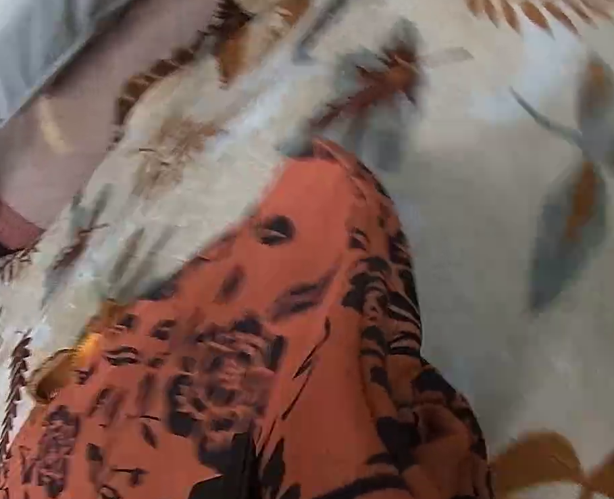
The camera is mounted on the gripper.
Which one's further back, the surface at <511, 474> or the surface at <5, 184>? surface at <5, 184>
What depth does the camera see the surface at <356, 224> at? (in inches) 6.8
Do you think the surface at <455, 264> or the surface at <207, 291> is closer to the camera? surface at <455, 264>
Range to the surface at <32, 394>? (in inches) 10.8
The surface at <207, 291> is how far from the surface at <455, 264>? (in inches) 5.1
How far does the surface at <455, 19> lie from the point of view of this shot? (in inches) 10.7
